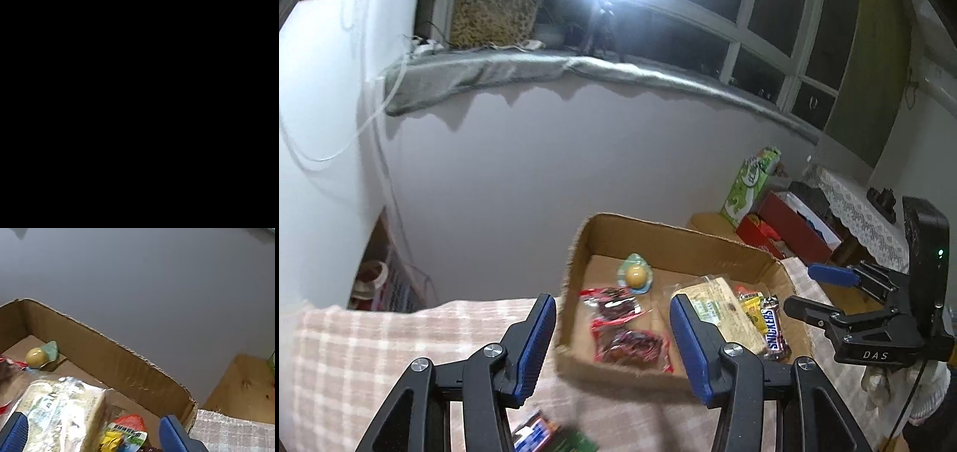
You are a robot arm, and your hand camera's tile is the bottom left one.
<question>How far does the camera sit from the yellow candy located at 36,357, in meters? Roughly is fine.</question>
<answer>0.25 meters</answer>
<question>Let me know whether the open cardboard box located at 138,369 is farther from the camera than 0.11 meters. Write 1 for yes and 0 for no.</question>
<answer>1</answer>
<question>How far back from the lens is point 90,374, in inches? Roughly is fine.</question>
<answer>10 inches</answer>
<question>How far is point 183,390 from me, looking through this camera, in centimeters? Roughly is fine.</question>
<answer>20 centimeters</answer>
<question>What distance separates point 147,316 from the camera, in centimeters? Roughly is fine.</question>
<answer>68 centimeters</answer>
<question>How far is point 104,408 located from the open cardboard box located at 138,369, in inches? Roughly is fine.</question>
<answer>2 inches</answer>
